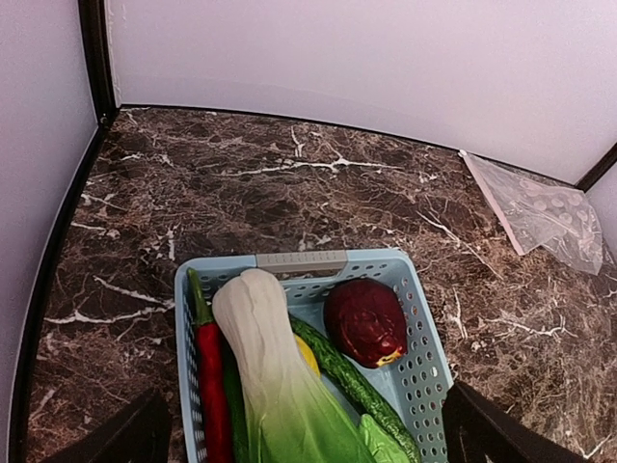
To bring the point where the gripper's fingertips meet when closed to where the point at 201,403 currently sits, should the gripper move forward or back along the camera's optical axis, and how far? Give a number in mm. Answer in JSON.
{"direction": "forward", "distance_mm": 139}

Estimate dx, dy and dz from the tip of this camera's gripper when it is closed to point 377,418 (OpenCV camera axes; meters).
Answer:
(0.066, 0.112, 0.167)

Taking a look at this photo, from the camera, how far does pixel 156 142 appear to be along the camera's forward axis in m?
0.424

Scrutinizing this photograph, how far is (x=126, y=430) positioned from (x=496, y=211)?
564 millimetres

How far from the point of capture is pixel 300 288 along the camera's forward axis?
1.011ft

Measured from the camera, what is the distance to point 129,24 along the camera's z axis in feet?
1.217

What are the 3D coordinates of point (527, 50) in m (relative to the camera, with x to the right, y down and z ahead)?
(0.403, -0.322, 0.428)

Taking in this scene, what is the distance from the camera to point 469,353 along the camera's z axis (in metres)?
0.348

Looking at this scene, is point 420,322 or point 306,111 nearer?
point 420,322

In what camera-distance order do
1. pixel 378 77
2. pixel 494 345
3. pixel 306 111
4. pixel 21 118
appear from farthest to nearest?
pixel 306 111 > pixel 378 77 > pixel 494 345 > pixel 21 118

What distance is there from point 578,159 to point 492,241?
1.710 ft

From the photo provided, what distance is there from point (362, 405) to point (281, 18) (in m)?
0.482

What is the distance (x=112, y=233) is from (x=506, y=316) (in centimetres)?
51.7

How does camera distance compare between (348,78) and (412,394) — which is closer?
(412,394)

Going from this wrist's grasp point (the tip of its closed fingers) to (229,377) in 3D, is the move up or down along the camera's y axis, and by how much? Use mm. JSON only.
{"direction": "down", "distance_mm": 59}

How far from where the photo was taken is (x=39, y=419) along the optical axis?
0.671 feet

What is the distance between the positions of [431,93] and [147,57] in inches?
18.57

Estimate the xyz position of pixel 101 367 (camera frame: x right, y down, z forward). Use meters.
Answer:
(-0.186, 0.126, 0.253)

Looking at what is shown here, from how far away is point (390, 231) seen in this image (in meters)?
0.426

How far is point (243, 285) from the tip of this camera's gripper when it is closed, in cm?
15.1

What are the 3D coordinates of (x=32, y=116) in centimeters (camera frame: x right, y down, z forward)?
(-30.1, -13.0, 26.9)

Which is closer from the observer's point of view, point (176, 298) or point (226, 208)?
point (176, 298)

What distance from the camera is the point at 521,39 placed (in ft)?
1.351

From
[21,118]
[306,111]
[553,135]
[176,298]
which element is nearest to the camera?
[176,298]

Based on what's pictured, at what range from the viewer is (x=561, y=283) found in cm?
45.9

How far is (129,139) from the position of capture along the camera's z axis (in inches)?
16.42

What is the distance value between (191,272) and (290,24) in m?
0.375
